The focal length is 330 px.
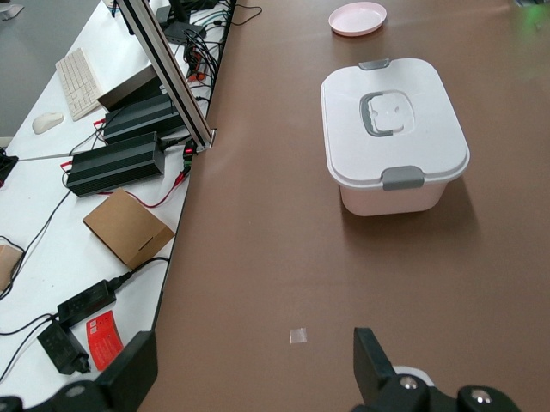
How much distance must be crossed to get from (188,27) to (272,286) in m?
1.07

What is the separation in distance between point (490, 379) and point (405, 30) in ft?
3.18

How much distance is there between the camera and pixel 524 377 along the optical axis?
49.0 centimetres

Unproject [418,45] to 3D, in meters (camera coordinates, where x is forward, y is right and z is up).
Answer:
(0.967, 0.414, 0.483)

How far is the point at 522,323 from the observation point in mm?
529

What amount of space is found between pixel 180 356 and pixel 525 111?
0.91m

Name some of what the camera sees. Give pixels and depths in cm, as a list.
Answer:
- brown table [284,257]: 67.8 cm

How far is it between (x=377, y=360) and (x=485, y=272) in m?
0.57

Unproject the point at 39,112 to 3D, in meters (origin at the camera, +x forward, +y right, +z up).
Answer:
(1.194, -0.864, 0.354)

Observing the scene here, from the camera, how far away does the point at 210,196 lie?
2.650 ft

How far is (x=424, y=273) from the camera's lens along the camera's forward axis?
602 millimetres

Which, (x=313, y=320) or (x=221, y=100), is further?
(x=221, y=100)

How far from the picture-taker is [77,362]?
641 millimetres

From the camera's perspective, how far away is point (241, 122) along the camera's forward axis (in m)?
0.93

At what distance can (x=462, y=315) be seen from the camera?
553 mm

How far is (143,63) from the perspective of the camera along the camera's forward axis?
1.22m

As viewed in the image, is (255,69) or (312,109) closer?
(312,109)
